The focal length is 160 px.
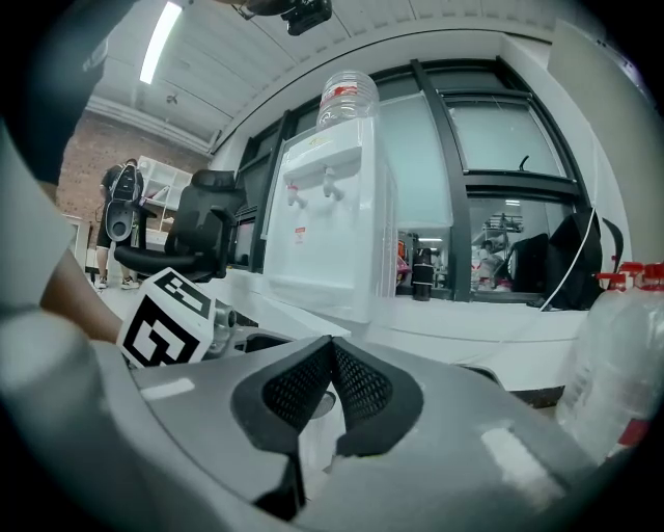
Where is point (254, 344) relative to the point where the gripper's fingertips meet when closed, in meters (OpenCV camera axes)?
(-0.082, 0.043, 0.050)

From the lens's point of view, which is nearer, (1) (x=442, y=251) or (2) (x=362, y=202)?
(2) (x=362, y=202)

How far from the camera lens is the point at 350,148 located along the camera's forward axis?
0.29 m

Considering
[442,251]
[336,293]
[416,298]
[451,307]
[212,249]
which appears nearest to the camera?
[336,293]

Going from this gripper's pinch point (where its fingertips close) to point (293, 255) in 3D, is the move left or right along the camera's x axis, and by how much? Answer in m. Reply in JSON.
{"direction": "left", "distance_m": 0.091}

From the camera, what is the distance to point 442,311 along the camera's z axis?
1.486ft

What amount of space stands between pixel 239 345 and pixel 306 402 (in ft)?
0.34

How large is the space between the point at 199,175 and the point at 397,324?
1.55 meters

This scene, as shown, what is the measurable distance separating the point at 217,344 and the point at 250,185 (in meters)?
2.33

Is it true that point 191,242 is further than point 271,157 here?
No

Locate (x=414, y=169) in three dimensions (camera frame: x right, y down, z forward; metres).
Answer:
(0.532, -0.589, 0.866)

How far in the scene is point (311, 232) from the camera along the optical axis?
14.31 inches

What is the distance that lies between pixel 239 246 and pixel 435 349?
7.270 ft

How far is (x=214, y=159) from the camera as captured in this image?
2.23 m

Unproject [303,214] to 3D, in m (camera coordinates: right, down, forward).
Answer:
(-0.073, -0.118, 0.386)

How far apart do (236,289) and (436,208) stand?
149.1 cm

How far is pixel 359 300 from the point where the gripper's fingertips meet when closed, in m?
0.16

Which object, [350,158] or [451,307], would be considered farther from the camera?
[451,307]

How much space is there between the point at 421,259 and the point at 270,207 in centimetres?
150.6

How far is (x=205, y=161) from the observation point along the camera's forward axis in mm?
2282

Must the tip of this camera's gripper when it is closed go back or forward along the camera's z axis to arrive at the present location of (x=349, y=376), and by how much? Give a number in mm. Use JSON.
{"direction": "back", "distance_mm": 29}

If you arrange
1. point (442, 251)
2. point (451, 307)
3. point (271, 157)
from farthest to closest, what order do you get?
1. point (271, 157)
2. point (442, 251)
3. point (451, 307)

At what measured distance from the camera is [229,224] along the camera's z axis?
27.84 inches

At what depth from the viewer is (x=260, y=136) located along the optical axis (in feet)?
6.64

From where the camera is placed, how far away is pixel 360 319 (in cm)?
24.9

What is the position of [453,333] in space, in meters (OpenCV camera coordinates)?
(0.403, 0.240, 0.418)

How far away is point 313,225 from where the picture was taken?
0.36m
